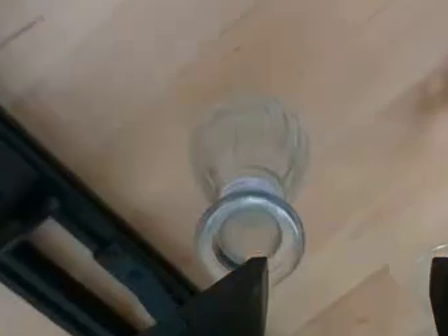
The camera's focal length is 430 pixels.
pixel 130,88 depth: 0.27 m
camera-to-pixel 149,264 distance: 0.28 m
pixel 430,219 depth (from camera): 0.29 m
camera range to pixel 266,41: 0.26 m
